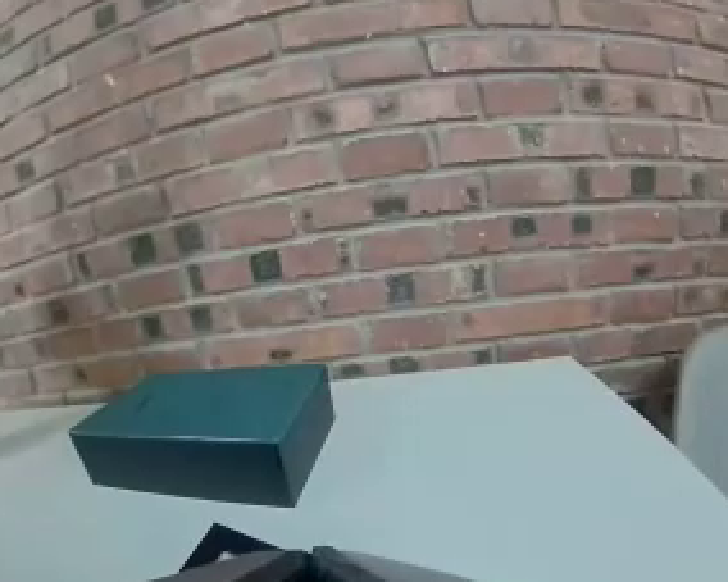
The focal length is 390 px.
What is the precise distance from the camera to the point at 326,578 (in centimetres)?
8.6

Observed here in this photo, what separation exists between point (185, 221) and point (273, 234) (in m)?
0.128

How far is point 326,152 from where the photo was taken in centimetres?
50.0

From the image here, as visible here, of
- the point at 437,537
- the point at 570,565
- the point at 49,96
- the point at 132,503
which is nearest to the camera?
the point at 570,565

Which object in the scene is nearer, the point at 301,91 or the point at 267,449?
the point at 267,449

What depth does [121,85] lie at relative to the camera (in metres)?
0.471

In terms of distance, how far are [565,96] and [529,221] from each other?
0.178 metres

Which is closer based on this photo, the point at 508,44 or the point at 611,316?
the point at 508,44

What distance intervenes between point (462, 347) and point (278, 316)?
10.58 inches

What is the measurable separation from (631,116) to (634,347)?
1.110 feet

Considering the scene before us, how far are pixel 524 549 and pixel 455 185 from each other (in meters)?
0.423

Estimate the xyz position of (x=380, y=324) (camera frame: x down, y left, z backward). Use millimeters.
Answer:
(46, -24, -545)

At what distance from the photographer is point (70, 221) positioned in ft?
1.662

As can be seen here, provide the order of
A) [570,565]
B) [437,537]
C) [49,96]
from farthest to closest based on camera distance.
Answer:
[49,96]
[437,537]
[570,565]

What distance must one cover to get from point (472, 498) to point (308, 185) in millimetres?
411

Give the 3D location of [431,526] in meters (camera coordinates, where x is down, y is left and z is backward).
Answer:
(0.172, -0.055, -0.255)

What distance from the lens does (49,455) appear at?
39.2 centimetres

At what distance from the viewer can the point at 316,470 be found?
335 mm

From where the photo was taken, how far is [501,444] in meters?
0.346

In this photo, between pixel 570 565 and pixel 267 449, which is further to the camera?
pixel 267 449

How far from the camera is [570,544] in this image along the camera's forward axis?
0.722ft

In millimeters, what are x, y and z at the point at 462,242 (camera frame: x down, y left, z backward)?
(-66, -132, -525)

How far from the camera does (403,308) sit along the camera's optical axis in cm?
54.2
